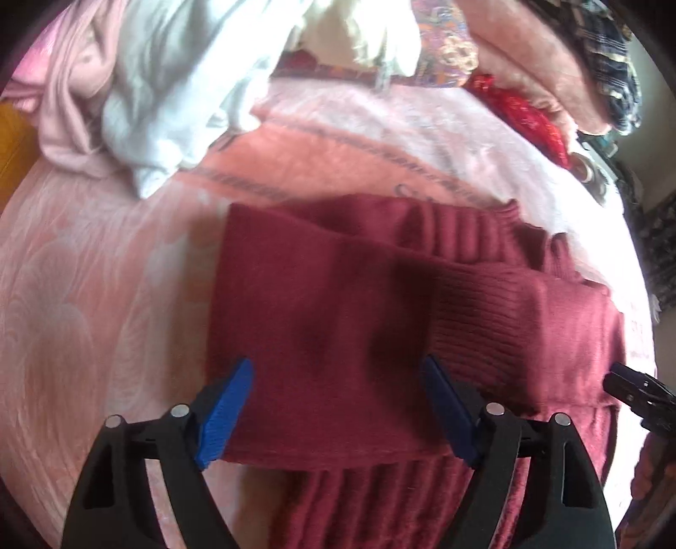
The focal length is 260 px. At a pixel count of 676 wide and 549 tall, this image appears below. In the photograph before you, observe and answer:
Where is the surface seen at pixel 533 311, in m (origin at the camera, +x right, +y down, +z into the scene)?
(0.145, 0.018, 0.151)

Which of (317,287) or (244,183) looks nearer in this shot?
(317,287)

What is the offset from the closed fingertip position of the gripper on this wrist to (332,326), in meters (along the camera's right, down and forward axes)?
(-0.002, -0.012, 0.021)

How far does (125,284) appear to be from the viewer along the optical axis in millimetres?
164

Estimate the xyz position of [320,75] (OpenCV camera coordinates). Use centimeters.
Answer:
(-2.4, -30.9, 28.6)

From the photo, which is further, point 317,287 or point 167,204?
point 167,204

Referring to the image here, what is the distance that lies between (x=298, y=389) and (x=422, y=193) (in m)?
0.211

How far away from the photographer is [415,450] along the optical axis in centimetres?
12.6

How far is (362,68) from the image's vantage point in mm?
204

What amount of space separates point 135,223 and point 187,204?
5.9 cm

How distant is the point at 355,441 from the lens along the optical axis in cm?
12.2

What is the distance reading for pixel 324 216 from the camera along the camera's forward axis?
19.3 centimetres

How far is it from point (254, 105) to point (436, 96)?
0.323 metres

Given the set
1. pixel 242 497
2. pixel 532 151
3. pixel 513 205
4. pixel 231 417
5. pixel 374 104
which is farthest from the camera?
pixel 532 151

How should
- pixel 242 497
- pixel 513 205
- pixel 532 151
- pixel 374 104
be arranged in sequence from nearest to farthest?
pixel 242 497
pixel 513 205
pixel 374 104
pixel 532 151

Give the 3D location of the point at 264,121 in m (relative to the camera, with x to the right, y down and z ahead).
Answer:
(-0.085, -0.194, 0.250)

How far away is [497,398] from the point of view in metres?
0.130

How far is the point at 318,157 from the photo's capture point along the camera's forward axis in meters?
0.234

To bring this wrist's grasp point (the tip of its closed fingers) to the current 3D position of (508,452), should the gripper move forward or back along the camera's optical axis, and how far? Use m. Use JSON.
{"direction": "back", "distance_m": 0.082}

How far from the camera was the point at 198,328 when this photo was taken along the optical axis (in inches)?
6.45

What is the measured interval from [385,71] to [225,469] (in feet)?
1.246

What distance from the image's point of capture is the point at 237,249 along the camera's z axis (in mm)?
158

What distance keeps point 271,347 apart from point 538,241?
0.925ft

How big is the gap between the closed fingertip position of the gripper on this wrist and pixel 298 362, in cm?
2.4

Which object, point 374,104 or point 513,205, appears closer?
point 513,205

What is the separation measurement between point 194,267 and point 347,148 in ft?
0.617

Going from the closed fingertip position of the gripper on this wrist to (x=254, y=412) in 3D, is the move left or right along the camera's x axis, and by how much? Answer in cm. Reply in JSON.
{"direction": "left", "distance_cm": 4.3}
